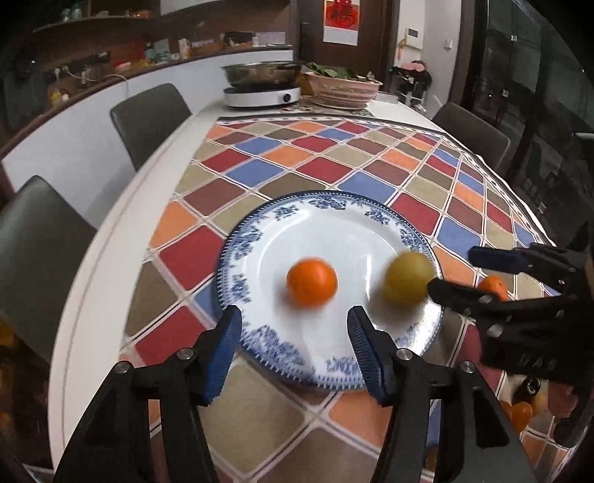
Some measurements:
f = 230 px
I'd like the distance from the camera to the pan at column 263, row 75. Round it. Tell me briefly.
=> I'd estimate 19 inches.
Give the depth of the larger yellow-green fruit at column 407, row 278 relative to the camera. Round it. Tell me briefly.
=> It's 6 inches away.
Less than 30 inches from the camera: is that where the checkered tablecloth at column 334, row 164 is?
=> yes
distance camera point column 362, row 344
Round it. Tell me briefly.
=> The depth is 4 inches.
